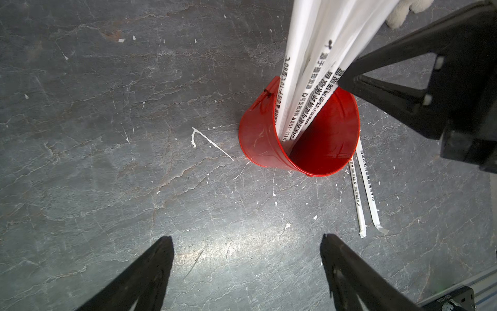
How far left or right should I steer the arm to line up with the straws located at <317, 54>, in mm? Leave out the unit. Positive means left.

-41

image from the wrist: is it up or down to get on the straws located at <317, 54>

up

After a 99 mm push forward along its pointing axis, is the end effector still shy of the straws located at <317, 54>? (Y/N)

N

